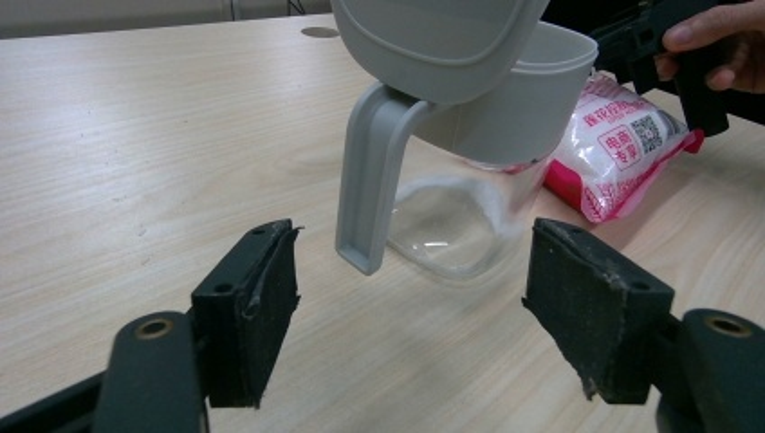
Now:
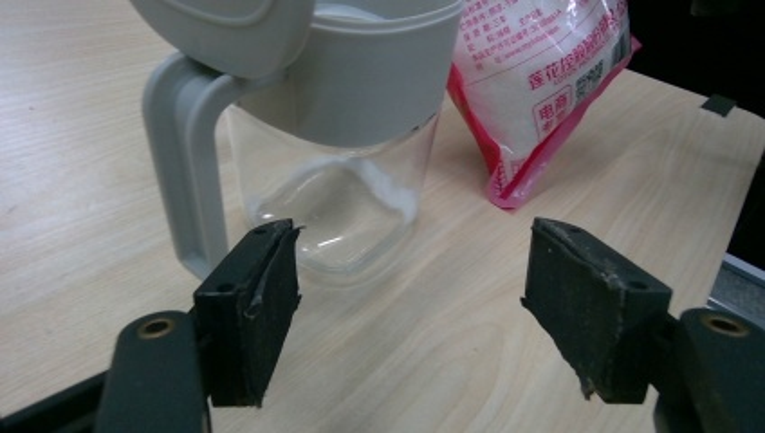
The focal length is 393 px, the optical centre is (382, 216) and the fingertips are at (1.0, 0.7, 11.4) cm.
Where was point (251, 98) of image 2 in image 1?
[420, 119]
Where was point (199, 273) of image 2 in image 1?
[356, 262]
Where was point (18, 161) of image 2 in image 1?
[176, 165]
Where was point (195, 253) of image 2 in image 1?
[350, 245]
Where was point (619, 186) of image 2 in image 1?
[715, 220]
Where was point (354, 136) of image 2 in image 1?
[498, 154]
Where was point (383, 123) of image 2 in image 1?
[523, 146]
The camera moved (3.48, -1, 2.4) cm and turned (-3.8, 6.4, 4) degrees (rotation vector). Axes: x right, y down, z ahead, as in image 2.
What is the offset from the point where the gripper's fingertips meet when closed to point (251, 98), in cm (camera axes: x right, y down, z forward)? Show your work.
Same point in image 1: (420, 119)
Lens distortion: small
With the camera's turn undone = (420, 119) rotated by (3.8, -6.4, -4) degrees = (368, 90)
Parallax in x = 368 - 251 = 117 px
Pixels from centre = 368 - 382 = -14 px
Depth = (focal length * move right - pixels from centre * move ahead) / parallax = (393 * 3.48 - (-14) * 2.4) / 117 = (1367.64 - (-33.6)) / 117 = 1401.24 / 117 = 12.0 cm
Right of the camera = (x - centre x) * depth / focal length = (251 - 382) * 12.0 / 393 = -4.0 cm
Down from the camera = (y - centre y) * depth / focal length = (98 - 216) * 12.0 / 393 = -3.6 cm
Offset = (right, down, depth) - fingertips = (-4.0, -3.6, 12.0) - (1.0, 0.7, 11.4) = (-5.0, -4.3, 0.6) cm
Between the fingers? no
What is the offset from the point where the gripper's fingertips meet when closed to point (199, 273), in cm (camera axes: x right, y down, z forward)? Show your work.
Same point in image 1: (356, 262)
Lens distortion: small
With the camera's turn undone = (356, 262) rotated by (3.8, -6.4, -4) degrees = (314, 239)
Parallax in x = 314 - 199 = 115 px
Pixels from centre = 314 - 382 = -68 px
Depth = (focal length * move right - pixels from centre * move ahead) / parallax = (393 * 3.48 - (-68) * 2.4) / 115 = (1367.64 - (-163.2)) / 115 = 1530.84 / 115 = 13.3 cm
Right of the camera = (x - centre x) * depth / focal length = (199 - 382) * 13.3 / 393 = -6.2 cm
Down from the camera = (y - centre y) * depth / focal length = (273 - 216) * 13.3 / 393 = 1.9 cm
Offset = (right, down, depth) - fingertips = (-6.2, 1.9, 13.3) - (1.0, 0.7, 11.4) = (-7.2, 1.2, 1.9) cm
Between the fingers? no
